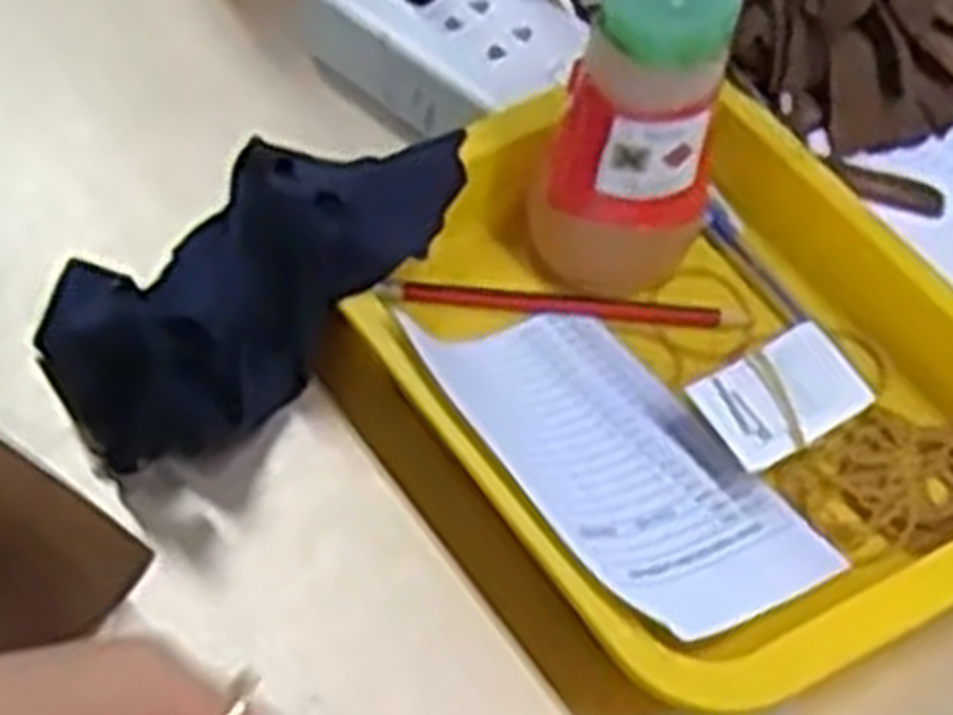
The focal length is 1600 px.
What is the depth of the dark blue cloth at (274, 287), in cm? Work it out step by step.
Edge pixels: (66, 415), (461, 148)
Physical span ≈ 18.2 cm
Span in pixels = √((461 - 66)² + (415 - 148)²) = 477 px
Depth = focal length · physical span / span in pixels = 1600 · 18.2 / 477 = 61.0 cm
